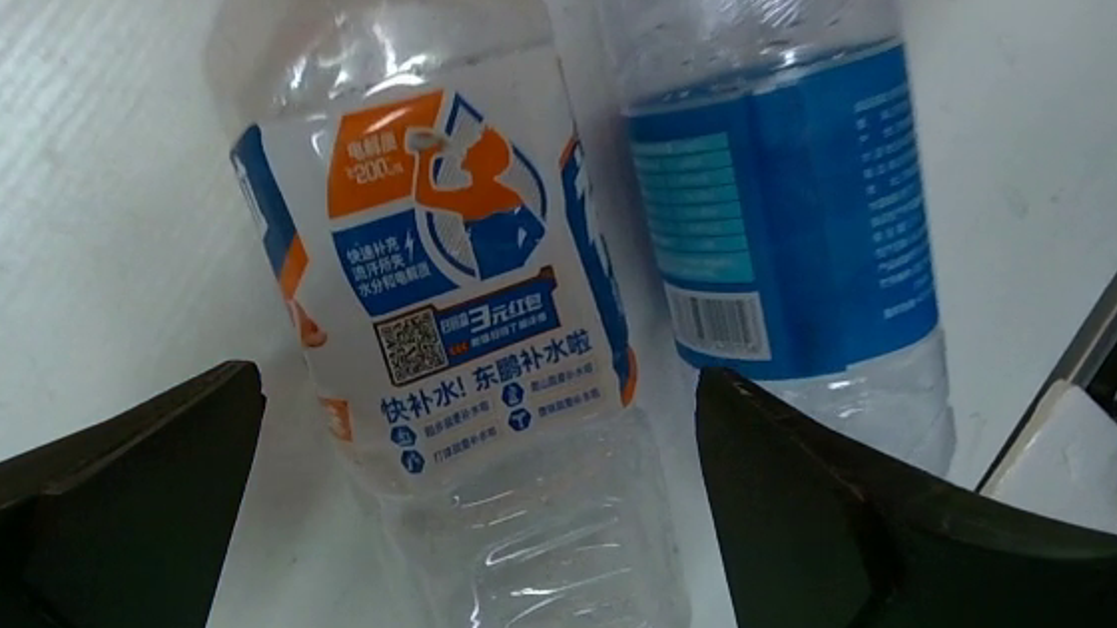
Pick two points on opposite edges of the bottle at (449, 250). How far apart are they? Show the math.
Real span ~ 5.8 cm
Endpoints: (284, 298), (591, 210)
Span in pixels = sqrt((591 - 284)**2 + (298 - 210)**2) = 319 px
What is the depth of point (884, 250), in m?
0.163
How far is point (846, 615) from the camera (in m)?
0.084
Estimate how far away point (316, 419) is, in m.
0.198
